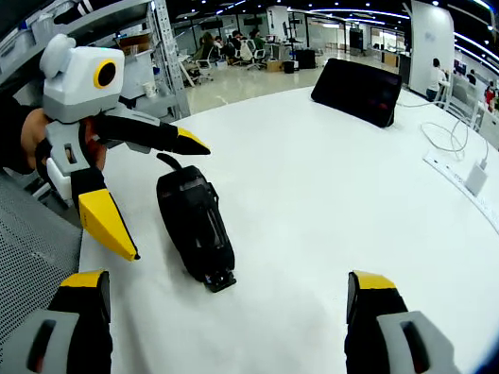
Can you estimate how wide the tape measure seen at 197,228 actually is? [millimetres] 44 mm, roughly.
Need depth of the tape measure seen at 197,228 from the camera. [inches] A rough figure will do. I'd say 6 in.
